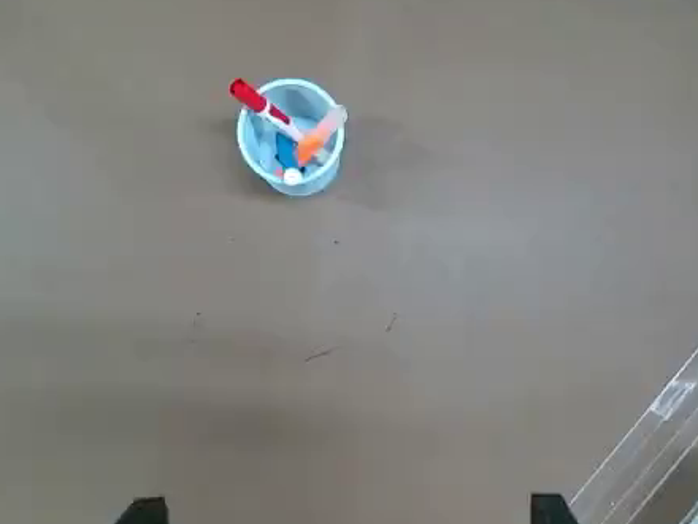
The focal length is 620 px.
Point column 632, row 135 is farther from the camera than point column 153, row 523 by 48.7 centimetres.
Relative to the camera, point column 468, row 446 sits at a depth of 61.3 centimetres.
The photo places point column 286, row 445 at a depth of 61.8 centimetres.
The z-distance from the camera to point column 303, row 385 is 62.0 centimetres.
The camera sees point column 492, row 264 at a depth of 62.0 centimetres.
